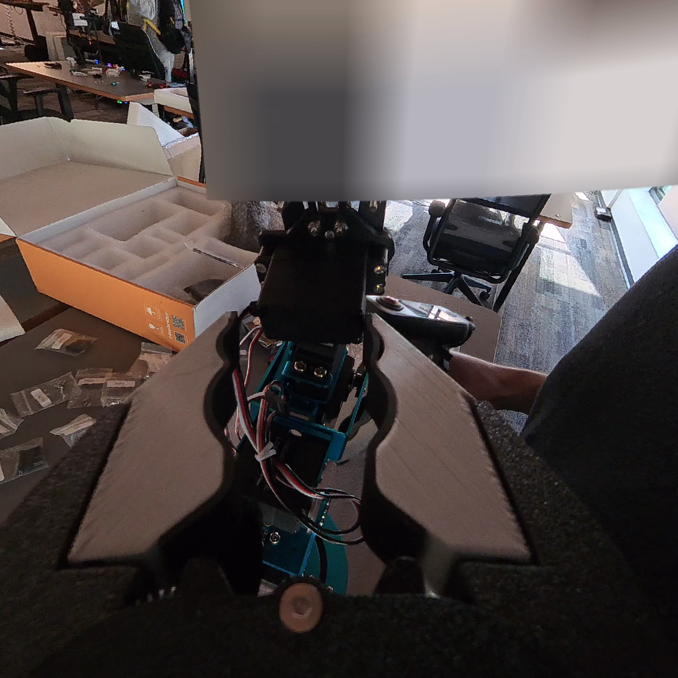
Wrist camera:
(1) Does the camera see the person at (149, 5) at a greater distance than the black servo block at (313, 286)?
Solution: Yes.
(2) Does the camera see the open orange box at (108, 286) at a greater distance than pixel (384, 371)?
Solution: Yes.
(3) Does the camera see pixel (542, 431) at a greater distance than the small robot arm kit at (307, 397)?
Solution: Yes.
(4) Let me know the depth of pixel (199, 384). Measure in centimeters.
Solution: 9.5 cm.
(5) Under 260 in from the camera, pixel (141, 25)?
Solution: Yes.
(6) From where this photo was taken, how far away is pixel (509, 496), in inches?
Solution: 2.8 in.
